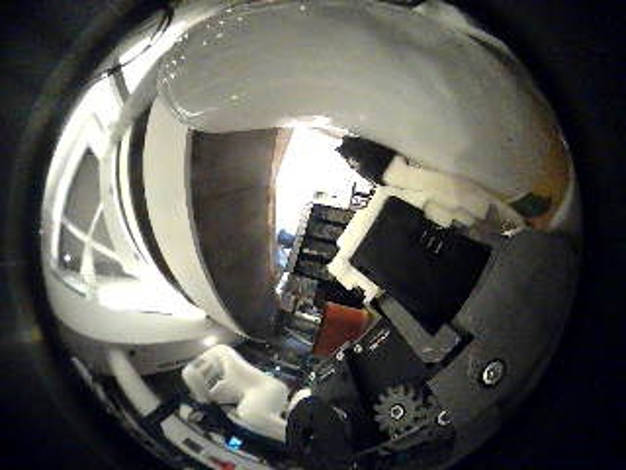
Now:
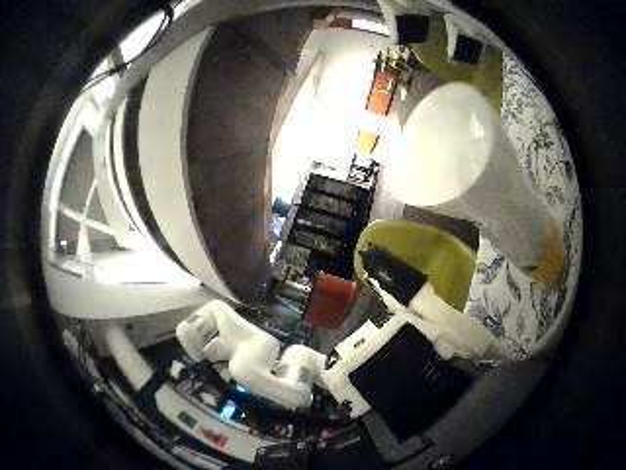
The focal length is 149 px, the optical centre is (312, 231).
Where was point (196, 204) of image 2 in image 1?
[200, 235]
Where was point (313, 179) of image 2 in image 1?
[317, 208]
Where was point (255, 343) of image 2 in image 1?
[262, 389]
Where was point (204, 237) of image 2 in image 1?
[208, 269]
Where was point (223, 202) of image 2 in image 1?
[228, 235]
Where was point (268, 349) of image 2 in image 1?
[277, 395]
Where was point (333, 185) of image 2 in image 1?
[336, 213]
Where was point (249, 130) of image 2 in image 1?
[251, 164]
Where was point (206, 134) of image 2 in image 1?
[209, 169]
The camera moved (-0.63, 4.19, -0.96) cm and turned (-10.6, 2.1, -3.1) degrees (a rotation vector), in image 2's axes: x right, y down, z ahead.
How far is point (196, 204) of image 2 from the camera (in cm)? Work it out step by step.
Same point in image 1: (200, 235)
Lens distortion: too large to triangulate
Depth ≈ 137.9 cm
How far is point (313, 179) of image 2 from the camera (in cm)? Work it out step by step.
Same point in image 1: (317, 208)
Lens distortion: small
Without the rotation = (317, 208) rotated by (10.6, -2.1, 3.1) degrees = (314, 179)
Shift in x = 314 - 313 = 1 px, too small to triangulate
Depth ≈ 355.8 cm
